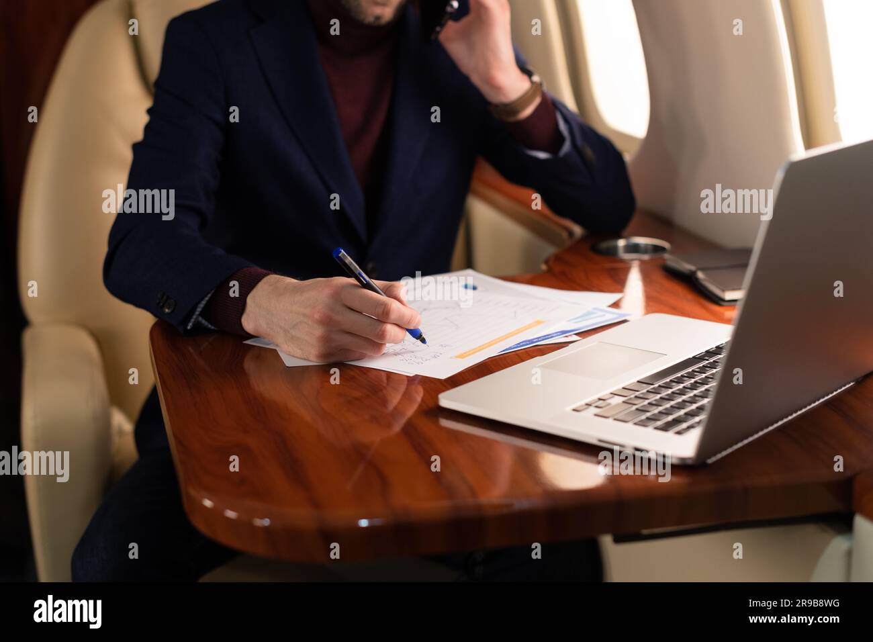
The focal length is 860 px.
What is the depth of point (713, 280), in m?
1.071
